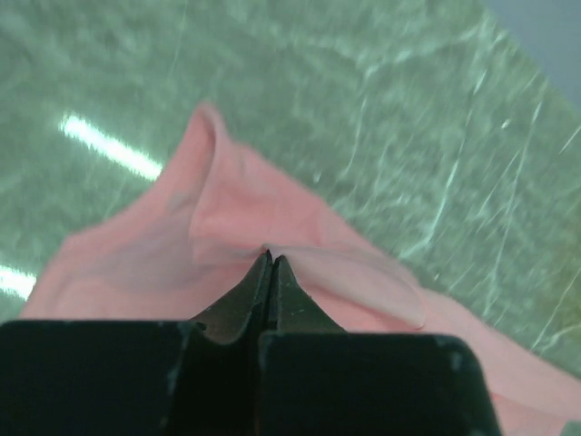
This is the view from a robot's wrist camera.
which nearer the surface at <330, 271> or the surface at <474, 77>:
The surface at <330, 271>.
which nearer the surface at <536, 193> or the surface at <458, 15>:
The surface at <458, 15>.
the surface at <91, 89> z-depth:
0.25 m.
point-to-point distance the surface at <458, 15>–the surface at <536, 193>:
0.23 m.
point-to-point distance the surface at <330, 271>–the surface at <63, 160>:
0.23 m.
